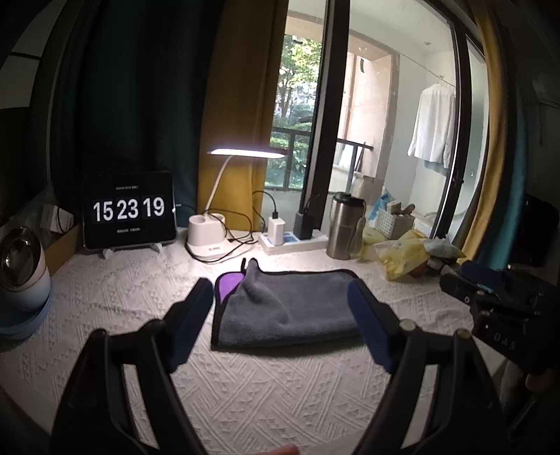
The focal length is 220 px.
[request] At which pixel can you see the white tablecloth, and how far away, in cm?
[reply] column 244, row 382, 21 cm
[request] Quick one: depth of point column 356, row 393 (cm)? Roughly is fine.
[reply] about 20 cm
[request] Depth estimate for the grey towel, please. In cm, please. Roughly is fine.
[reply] about 34 cm
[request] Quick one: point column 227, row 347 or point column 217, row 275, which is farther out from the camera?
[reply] point column 217, row 275
